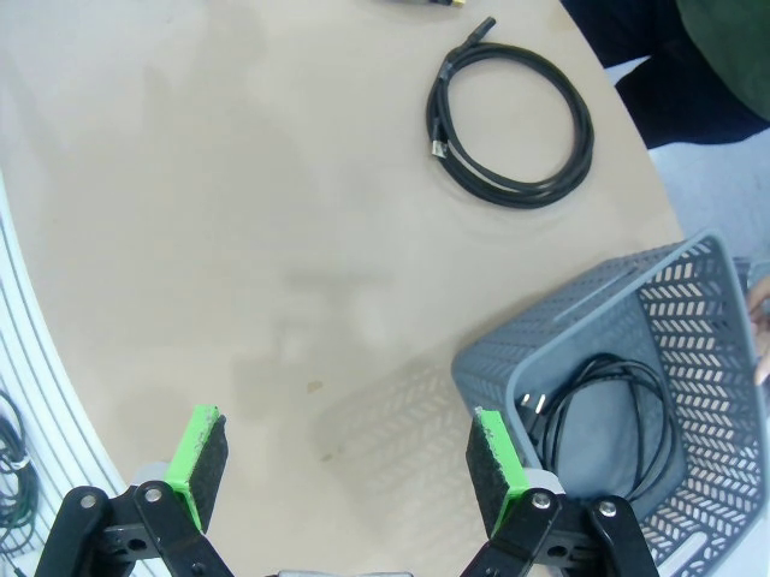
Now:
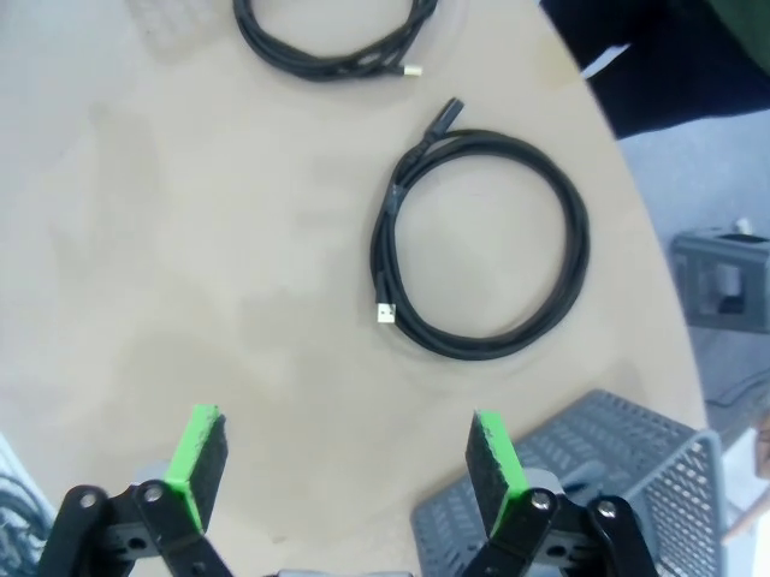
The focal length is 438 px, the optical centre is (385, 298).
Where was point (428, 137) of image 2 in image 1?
[472, 38]
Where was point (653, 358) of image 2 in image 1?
[655, 245]
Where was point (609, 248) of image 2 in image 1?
[608, 144]
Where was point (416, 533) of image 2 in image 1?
[462, 370]
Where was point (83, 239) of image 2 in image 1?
[177, 79]
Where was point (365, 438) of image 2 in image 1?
[413, 269]
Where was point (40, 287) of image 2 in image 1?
[120, 117]
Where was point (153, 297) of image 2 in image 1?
[235, 126]
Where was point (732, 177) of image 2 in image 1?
[710, 208]
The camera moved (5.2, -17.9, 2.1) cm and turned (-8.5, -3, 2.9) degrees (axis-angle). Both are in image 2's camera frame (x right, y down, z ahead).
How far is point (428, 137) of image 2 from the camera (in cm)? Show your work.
Match in image 1: (472, 38)
Lens distortion: too large to triangulate
Estimated depth ≈ 27.9 cm
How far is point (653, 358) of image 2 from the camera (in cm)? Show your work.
Match in image 1: (655, 245)
Lens distortion: too large to triangulate
Estimated depth ≈ 33.9 cm
